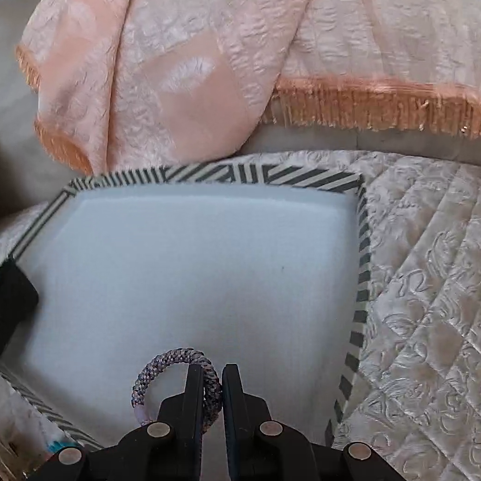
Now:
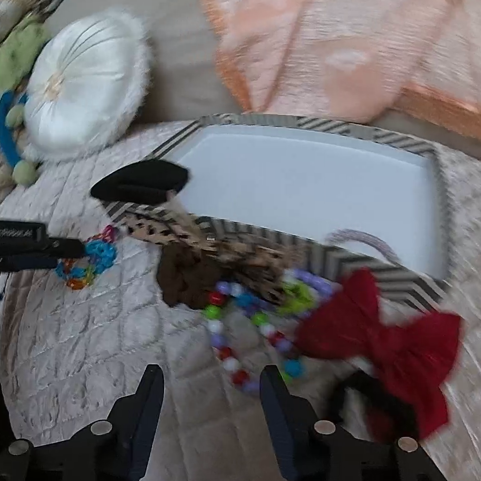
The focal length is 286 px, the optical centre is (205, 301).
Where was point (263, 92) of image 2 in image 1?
[97, 156]
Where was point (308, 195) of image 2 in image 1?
[134, 351]
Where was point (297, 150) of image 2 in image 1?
[131, 247]
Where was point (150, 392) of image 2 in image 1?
on the gripper
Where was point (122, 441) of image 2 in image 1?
on the gripper
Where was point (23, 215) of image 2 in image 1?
out of view
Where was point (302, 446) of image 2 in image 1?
on the gripper
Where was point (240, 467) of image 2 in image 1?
out of view
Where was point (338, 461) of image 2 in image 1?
on the gripper
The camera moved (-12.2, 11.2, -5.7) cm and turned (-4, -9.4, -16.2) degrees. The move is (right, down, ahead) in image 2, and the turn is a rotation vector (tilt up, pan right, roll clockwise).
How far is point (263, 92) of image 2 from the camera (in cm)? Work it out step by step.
Match in image 1: (97, 156)
Lens distortion: too large to triangulate
Depth by eye ≈ 37.7 cm
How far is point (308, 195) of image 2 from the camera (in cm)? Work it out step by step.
Match in image 1: (134, 351)
Lens distortion: too large to triangulate
Depth by eye ≈ 24.9 cm
